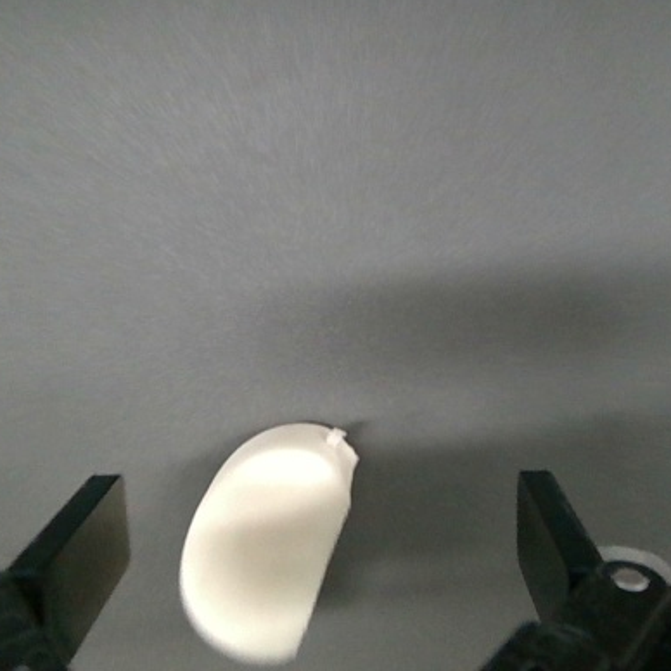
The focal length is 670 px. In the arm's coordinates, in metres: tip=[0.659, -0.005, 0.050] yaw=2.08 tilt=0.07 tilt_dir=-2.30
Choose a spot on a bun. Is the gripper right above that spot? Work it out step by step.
Bun: at (267, 543)
Going straight down, the gripper lands at: (335, 467)
Error right in the image ≈ -0.019 m
Error up in the image ≈ -0.018 m
Image right, in the arm's axes = (cos(yaw), sin(yaw)) = (cos(2.08), sin(2.08)) = (-0.487, 0.873)
Image up, in the arm's axes = (-sin(yaw), cos(yaw)) = (-0.873, -0.487)
Move = error right × image right + error up × image up = -0.019 × (-0.487, 0.873) + (-0.018) × (-0.873, -0.487) = (0.025, -0.008) m
Target = tip + move = (0.659, -0.005) + (0.025, -0.008) = (0.684, -0.013) m
Distance to move = √(0.025² + (-0.008)²) = 0.026 m
Lined up (within 0.02 m)? 0.026 ≥ 0.02, so no
